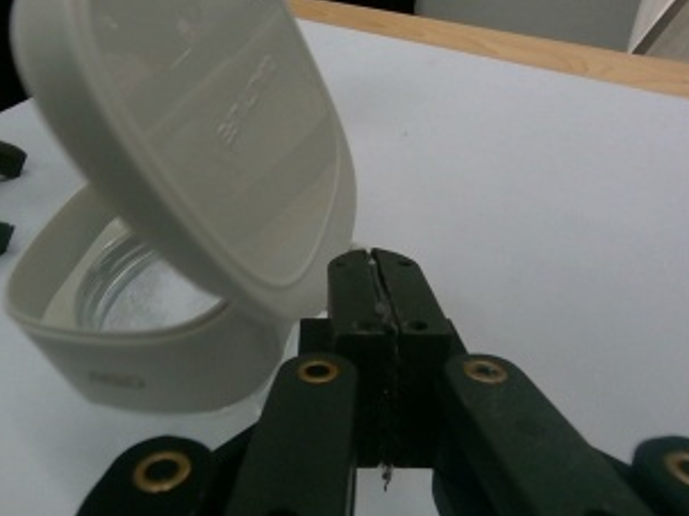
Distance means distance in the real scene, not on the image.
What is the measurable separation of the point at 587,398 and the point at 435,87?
0.892 ft

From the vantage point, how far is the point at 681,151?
305 mm

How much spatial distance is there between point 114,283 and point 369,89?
29.5cm

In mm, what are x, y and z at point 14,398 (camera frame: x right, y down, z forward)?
(-157, 67, 228)

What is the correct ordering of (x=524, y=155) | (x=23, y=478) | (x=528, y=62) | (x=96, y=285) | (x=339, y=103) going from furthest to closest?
(x=528, y=62)
(x=339, y=103)
(x=524, y=155)
(x=23, y=478)
(x=96, y=285)

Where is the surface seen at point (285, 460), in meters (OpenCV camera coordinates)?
(-0.007, 0.023, 0.055)

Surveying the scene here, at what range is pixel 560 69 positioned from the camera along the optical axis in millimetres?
431

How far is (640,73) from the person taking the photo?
41.2 cm

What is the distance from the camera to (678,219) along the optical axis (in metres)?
0.265

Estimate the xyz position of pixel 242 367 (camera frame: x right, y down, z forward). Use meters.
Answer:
(-0.027, 0.029, 0.131)

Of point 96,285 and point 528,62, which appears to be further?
point 528,62

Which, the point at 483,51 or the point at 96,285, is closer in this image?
the point at 96,285

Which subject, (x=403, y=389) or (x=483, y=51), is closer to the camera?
(x=403, y=389)

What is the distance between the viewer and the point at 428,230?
0.915ft

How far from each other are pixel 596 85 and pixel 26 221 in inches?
16.43

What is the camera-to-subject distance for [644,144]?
31.4 cm

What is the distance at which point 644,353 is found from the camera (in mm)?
212

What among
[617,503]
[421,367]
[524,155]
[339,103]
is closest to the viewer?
[617,503]

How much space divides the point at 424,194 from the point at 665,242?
0.127 m

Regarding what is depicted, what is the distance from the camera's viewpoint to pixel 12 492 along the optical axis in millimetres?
197

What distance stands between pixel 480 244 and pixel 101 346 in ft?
0.661

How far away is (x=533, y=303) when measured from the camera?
0.236 metres

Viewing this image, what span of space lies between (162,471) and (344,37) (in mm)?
487
